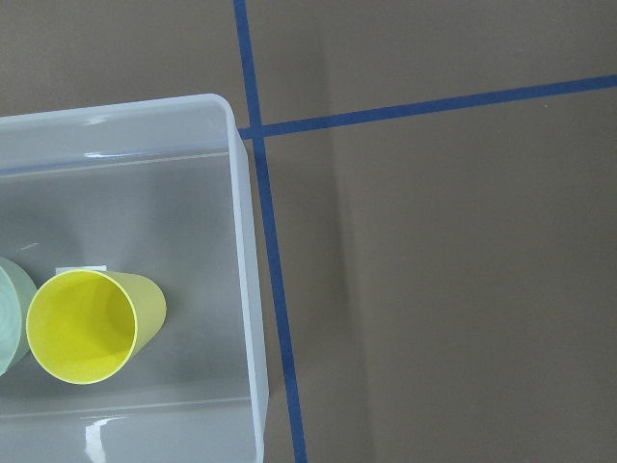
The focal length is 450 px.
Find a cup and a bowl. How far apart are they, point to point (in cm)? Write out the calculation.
Cup: pixel (82, 325), depth ~ 34.8 cm
Bowl: pixel (8, 311), depth ~ 38.5 cm
Difference in the image plane ~ 8.3 cm
Depth difference = 38.5 - 34.8 = 3.7 cm
Total distance = sqrt(difference in the image plane**2 + depth difference**2) = sqrt(8.3**2 + 3.7**2) = 9.1 cm
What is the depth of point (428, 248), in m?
0.37
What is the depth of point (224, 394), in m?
0.38
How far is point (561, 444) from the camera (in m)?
0.36
